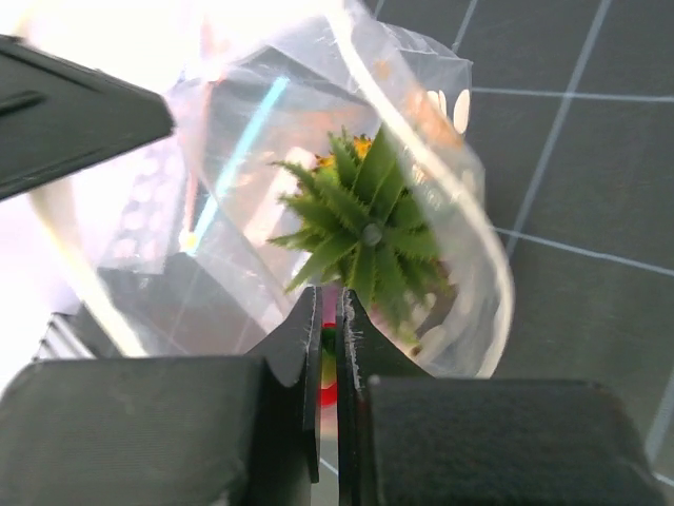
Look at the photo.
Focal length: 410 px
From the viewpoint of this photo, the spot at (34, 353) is sixty-three centimetres away.
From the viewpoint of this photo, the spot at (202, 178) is forty-nine centimetres away.
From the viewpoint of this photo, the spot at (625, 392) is twenty-three centimetres away.
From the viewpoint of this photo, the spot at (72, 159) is thirteen centimetres away.
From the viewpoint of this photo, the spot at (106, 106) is thirteen centimetres away.
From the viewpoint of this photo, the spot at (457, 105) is thirty-four centimetres away.
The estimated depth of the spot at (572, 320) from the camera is twenty-six centimetres.
